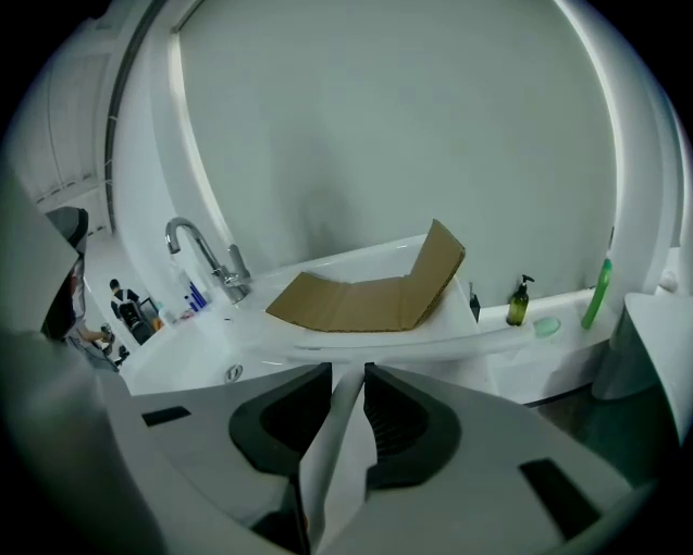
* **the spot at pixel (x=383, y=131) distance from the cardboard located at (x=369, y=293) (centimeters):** 39.3
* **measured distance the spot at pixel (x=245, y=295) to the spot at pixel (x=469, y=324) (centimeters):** 49.9
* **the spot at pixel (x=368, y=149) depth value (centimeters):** 35.5
